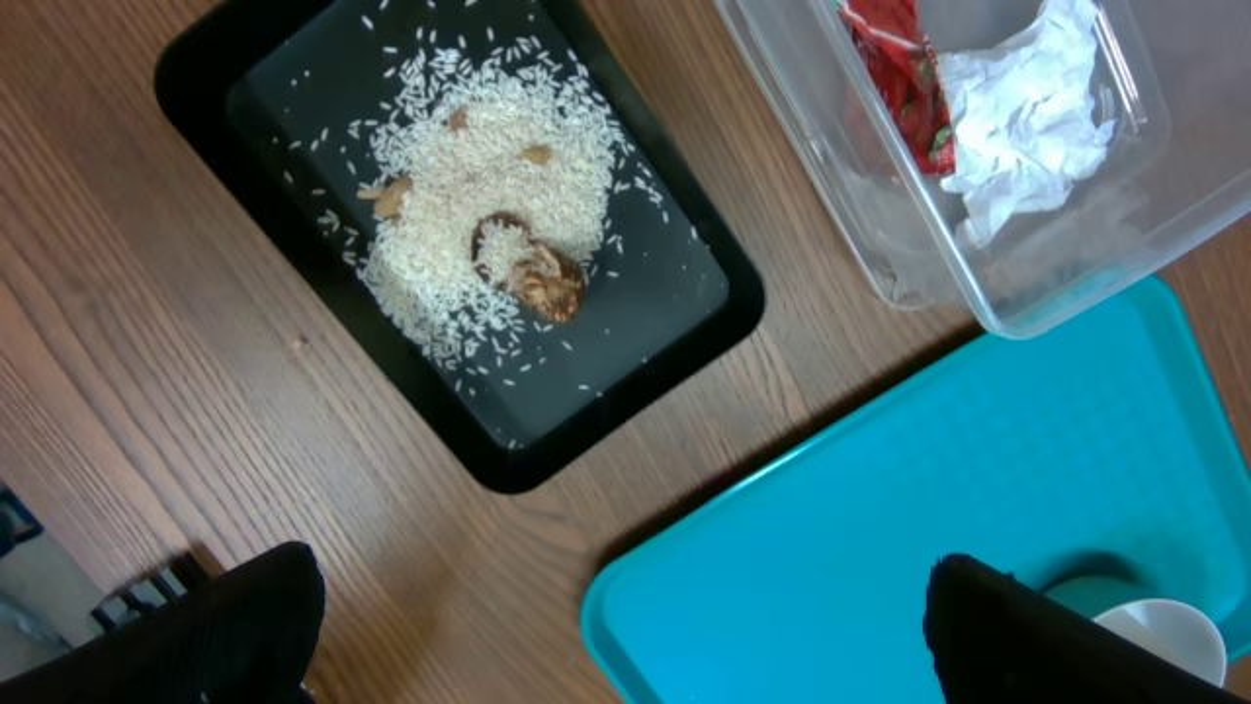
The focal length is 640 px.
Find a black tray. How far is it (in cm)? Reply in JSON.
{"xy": [671, 313], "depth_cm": 36.6}
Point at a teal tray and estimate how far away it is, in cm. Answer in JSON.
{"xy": [1044, 456], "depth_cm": 40.5}
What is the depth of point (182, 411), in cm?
35.5
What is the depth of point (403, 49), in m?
0.323
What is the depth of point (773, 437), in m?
0.389
